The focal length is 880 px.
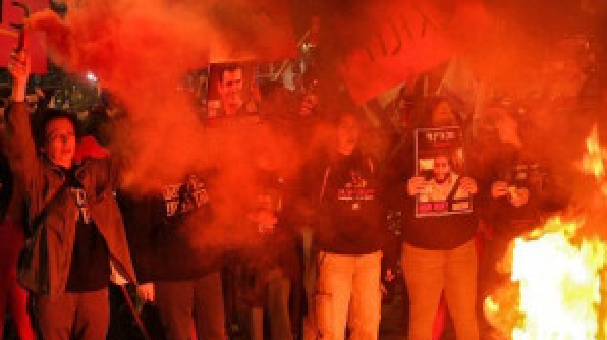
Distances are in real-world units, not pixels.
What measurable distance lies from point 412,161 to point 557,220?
112 centimetres

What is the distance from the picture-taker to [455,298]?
634cm

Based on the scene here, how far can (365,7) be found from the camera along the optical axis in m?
5.79

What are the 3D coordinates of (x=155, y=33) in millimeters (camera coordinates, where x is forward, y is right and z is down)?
(6235, -1015, -952)

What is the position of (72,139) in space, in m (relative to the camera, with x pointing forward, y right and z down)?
(5.43, -1.36, -0.19)

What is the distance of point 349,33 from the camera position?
230 inches

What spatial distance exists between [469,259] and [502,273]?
0.61 metres

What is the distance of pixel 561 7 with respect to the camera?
5.79 metres

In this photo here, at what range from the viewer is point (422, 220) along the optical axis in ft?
20.6

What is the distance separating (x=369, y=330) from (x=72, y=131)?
2.45m

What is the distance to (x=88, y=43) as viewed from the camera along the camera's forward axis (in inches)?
242

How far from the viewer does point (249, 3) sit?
620cm

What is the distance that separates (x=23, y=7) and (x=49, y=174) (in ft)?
7.90

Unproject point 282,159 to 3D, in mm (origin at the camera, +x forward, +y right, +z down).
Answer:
(6540, -150, -77)

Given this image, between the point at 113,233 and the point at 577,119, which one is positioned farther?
the point at 577,119

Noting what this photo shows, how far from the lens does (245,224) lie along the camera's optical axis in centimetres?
631

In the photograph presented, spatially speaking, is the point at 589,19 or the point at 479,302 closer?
the point at 589,19

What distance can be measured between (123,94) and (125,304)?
185 cm

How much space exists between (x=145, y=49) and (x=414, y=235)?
2286 millimetres

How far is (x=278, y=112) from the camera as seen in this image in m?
6.80
